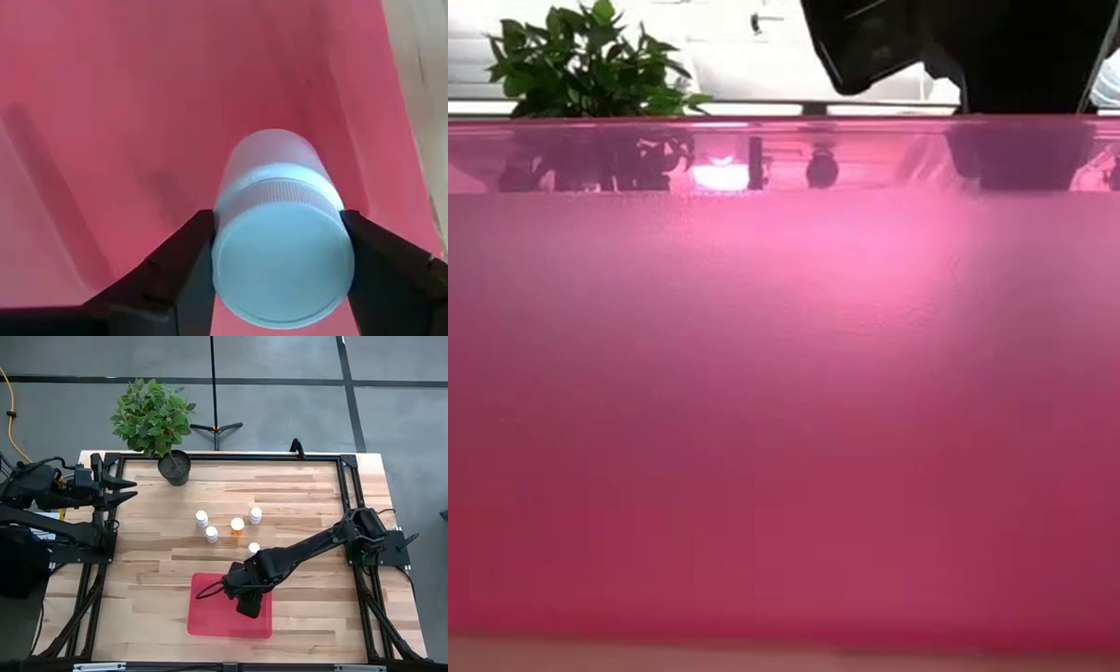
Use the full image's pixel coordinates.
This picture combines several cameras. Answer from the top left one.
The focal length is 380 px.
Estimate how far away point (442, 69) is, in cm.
17.1
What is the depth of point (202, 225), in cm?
9.4
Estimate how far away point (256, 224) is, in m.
0.086
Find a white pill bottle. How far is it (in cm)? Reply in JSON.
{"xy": [276, 201], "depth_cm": 8.6}
